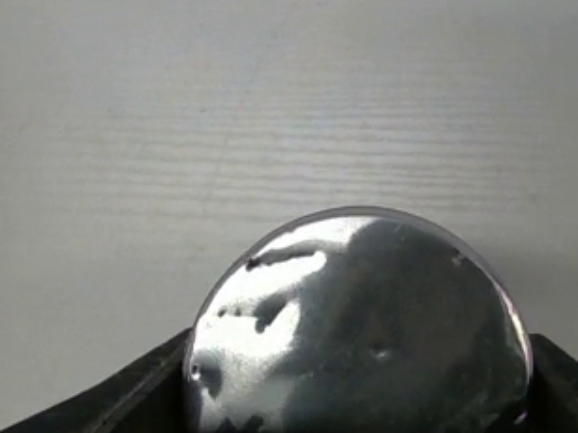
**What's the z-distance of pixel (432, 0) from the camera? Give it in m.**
The camera is 0.276 m from pixel (432, 0).

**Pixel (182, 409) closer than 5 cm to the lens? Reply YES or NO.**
NO

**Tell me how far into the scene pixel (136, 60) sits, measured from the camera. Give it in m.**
Looks like 0.294 m.

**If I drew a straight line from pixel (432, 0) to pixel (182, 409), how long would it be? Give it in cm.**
approx 20.3 cm

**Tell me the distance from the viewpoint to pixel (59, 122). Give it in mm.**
About 298 mm.

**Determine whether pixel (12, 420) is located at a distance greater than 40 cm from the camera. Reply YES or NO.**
NO

